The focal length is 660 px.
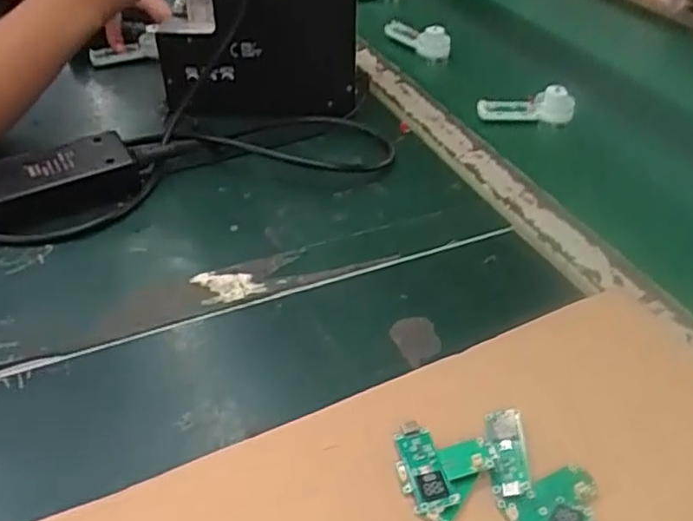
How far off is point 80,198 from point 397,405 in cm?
29.4

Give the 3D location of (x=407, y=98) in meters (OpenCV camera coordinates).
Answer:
(0.061, -0.162, 0.666)

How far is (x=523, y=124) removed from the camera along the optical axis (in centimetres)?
65.2

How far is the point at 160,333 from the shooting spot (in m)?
0.421

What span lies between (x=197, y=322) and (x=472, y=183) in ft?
0.846

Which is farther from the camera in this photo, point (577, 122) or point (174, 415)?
point (577, 122)

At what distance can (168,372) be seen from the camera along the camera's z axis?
39.9 centimetres

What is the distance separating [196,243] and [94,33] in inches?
11.23

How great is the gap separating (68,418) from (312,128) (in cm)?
33.4

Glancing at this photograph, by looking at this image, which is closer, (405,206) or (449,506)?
(449,506)

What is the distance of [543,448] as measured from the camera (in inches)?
14.04

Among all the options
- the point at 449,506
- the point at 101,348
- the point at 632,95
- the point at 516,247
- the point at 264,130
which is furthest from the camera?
the point at 632,95

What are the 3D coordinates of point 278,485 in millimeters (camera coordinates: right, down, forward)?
(-34, 113, 333)

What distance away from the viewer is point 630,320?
1.392ft

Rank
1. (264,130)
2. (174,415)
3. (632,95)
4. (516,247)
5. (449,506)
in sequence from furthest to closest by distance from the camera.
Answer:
(632,95) → (264,130) → (516,247) → (174,415) → (449,506)

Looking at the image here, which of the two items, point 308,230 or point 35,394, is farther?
point 308,230

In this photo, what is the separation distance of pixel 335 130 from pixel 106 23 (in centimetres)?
23.8

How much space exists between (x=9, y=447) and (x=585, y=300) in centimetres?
35.6

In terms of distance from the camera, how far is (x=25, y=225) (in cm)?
48.8

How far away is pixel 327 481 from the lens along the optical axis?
33.5 centimetres

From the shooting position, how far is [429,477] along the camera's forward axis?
1.084ft

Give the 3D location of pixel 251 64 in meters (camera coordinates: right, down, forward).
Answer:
(-0.085, -0.174, 0.598)

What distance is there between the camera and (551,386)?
0.381 meters
